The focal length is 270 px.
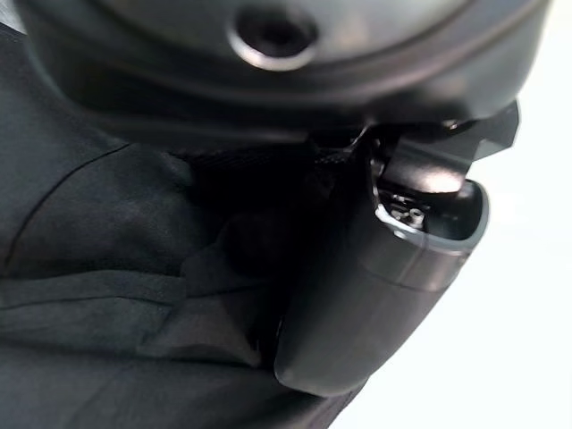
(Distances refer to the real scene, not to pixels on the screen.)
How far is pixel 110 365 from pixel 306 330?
72 millimetres

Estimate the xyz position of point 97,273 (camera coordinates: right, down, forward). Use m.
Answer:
(-0.074, 0.018, 0.100)

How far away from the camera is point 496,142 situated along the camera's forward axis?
0.057 m

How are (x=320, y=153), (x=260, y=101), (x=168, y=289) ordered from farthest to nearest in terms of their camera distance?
(x=168, y=289)
(x=320, y=153)
(x=260, y=101)

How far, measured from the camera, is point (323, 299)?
0.074 m

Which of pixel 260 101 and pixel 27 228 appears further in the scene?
pixel 27 228

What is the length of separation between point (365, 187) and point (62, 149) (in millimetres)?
126

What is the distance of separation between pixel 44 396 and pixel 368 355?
104 millimetres

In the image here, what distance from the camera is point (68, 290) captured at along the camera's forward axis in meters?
0.097

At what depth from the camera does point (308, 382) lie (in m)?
0.090

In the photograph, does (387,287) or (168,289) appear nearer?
(387,287)

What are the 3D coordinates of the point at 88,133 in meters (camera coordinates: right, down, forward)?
(-0.091, -0.039, 0.117)

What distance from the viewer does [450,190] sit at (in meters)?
0.061

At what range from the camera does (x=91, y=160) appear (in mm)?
114

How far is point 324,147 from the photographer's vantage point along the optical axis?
6.9 centimetres

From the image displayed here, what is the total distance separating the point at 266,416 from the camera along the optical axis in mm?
104

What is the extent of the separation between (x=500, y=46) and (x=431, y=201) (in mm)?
31
